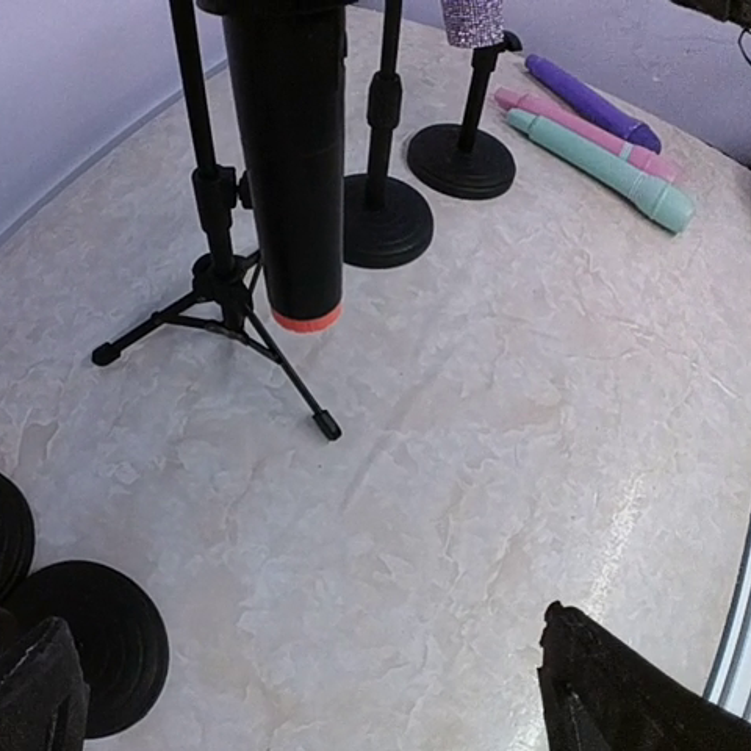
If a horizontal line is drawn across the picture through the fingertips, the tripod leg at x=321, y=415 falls above it.
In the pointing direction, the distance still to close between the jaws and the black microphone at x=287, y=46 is 10.1cm.
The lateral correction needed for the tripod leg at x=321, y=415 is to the right.
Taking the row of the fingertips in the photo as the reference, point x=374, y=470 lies above it.
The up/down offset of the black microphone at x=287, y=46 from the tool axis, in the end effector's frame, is 11.0cm up.
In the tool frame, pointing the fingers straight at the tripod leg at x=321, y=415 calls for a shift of 1.2cm right and 9.5cm down.
